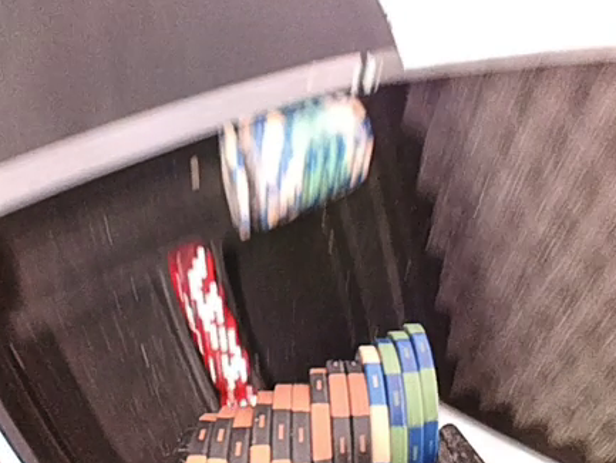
am i right that the spot at (x=47, y=402) is further from camera than the spot at (x=347, y=66)
(yes/no) -> No.
Given the spot at (x=551, y=292) and the spot at (x=353, y=237), return the one closer to the camera. -> spot at (x=551, y=292)
Which is nearer in depth, the spot at (x=184, y=449) or the spot at (x=61, y=96)? -> spot at (x=184, y=449)
How far does the camera sit from the spot at (x=232, y=383) (centimeters)? Leave out the unit. -> 21.4
Measure how far the spot at (x=551, y=292) and the spot at (x=184, y=449) are from each other. Use centimeters. Leave out the unit. -> 16.4
